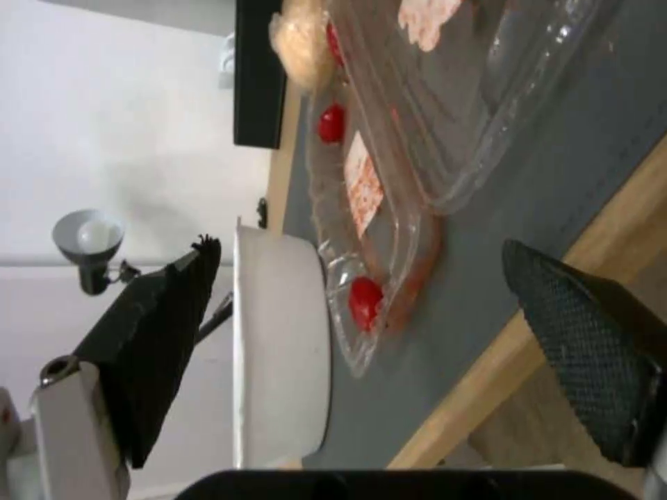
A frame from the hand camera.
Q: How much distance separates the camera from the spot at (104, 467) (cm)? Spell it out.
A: six centimetres
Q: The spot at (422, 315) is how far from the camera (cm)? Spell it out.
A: twenty centimetres
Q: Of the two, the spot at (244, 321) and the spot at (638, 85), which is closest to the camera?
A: the spot at (638, 85)
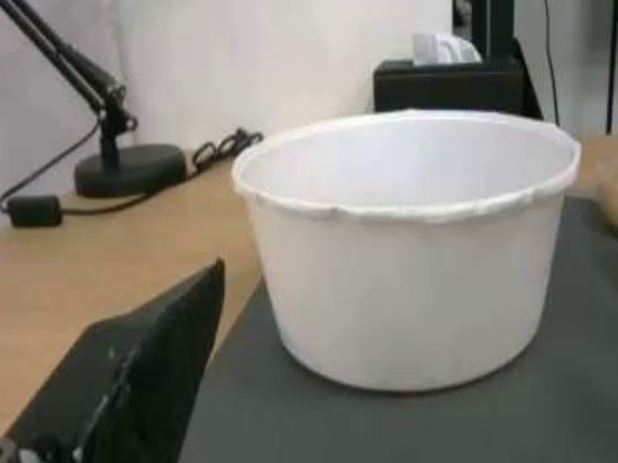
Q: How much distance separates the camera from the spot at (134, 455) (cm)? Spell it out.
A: nine centimetres
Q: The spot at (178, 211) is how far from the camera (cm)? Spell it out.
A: sixty-seven centimetres
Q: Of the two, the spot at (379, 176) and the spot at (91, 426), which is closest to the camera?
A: the spot at (91, 426)
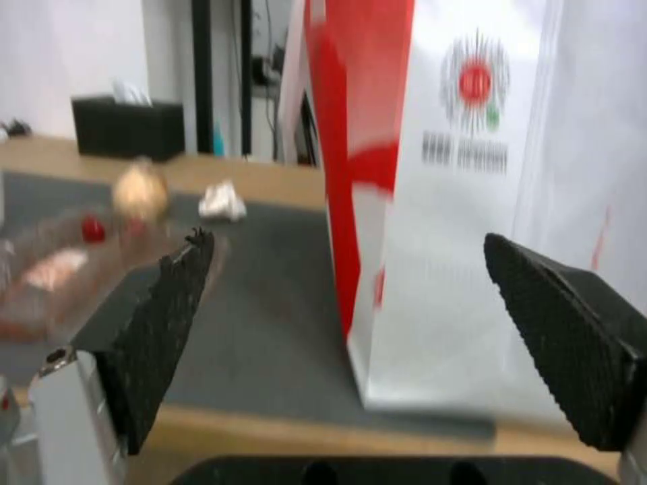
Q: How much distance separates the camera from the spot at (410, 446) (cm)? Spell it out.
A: twenty-four centimetres
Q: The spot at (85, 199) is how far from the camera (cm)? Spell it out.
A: fifty-six centimetres
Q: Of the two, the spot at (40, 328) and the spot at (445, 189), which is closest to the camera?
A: the spot at (445, 189)
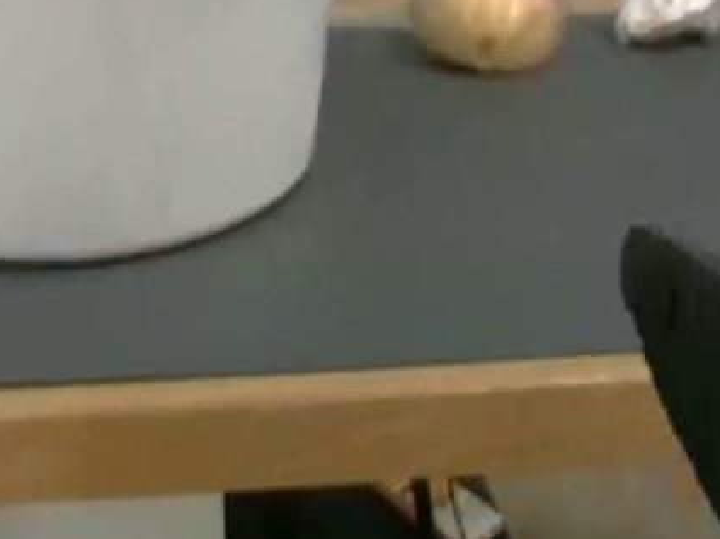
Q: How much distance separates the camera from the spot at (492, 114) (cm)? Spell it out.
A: forty-two centimetres
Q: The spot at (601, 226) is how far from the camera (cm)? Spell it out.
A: thirty-one centimetres
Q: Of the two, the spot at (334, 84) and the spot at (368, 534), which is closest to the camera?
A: the spot at (334, 84)
